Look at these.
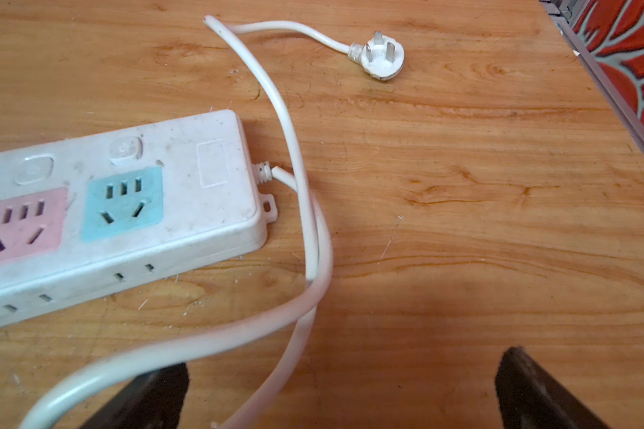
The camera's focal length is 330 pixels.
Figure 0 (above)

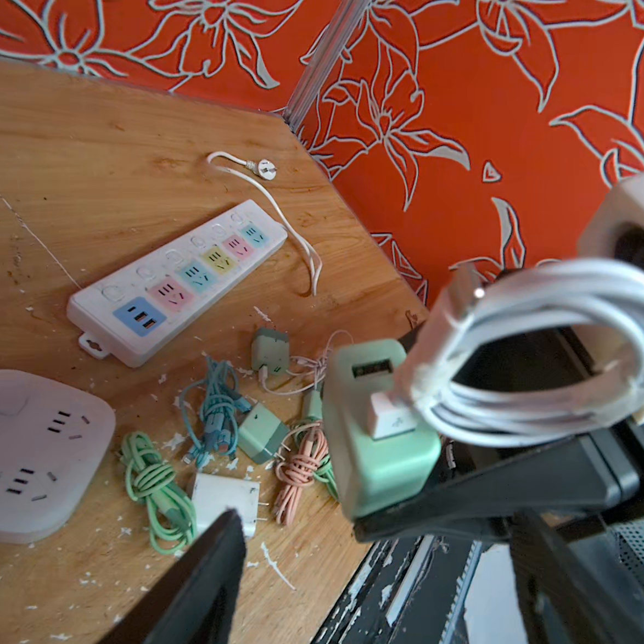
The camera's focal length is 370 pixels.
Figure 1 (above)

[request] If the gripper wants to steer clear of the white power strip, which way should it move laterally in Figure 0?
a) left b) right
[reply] b)
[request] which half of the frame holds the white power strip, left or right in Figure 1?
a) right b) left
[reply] b)
